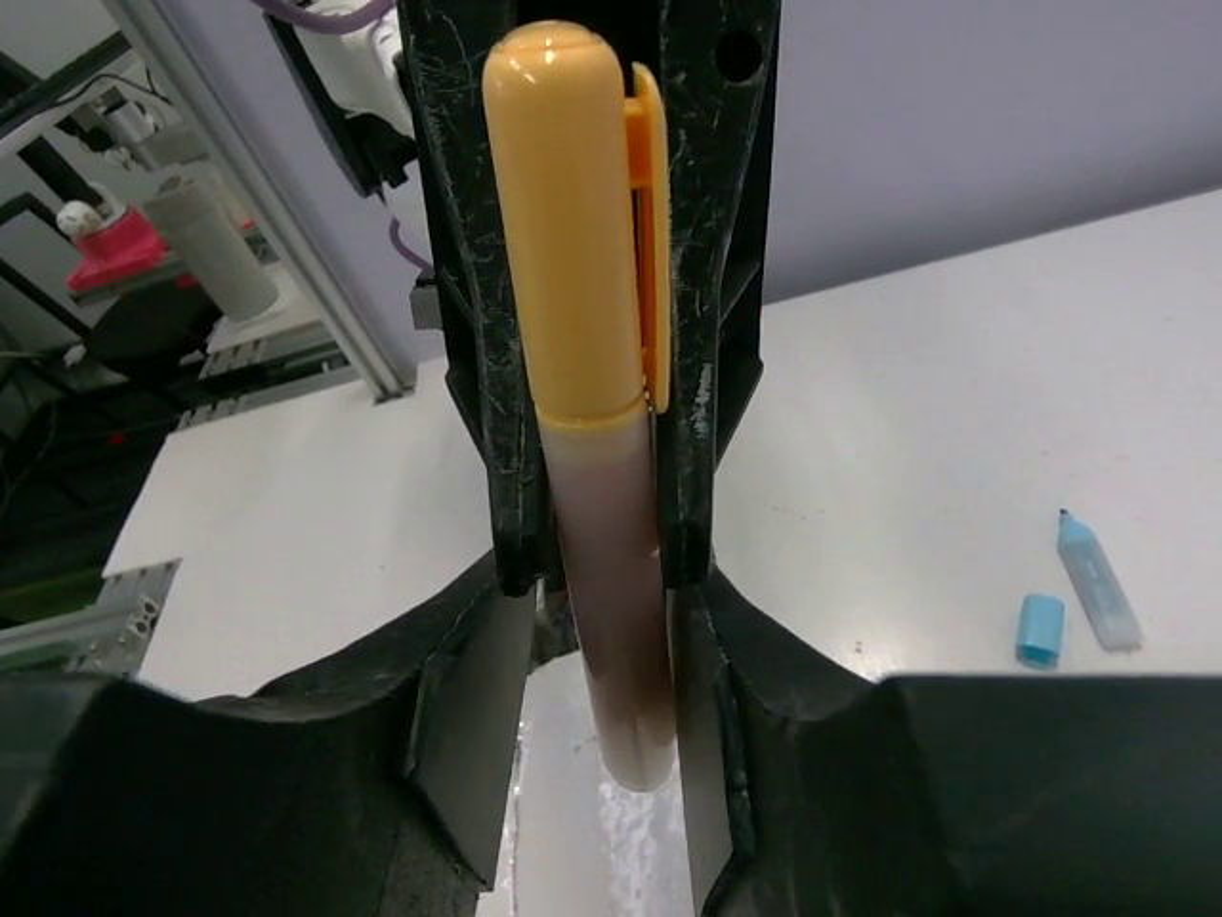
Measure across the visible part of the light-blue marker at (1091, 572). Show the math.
Real size ≈ 10.3 cm
Endpoints: (1064, 511), (1126, 651)
Size in the image = sqrt((1126 - 1064)^2 + (651 - 511)^2) = 153 px
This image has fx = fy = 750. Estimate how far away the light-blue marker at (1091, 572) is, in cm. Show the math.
Distance from the camera = focal length * real size / size in the image = 750 * 10.3 / 153 = 50.5 cm
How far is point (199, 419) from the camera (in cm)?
89.7
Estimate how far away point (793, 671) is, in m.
0.081
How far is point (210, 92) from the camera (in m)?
0.590
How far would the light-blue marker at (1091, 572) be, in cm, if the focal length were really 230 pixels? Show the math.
Distance from the camera = focal length * real size / size in the image = 230 * 10.3 / 153 = 15.5 cm
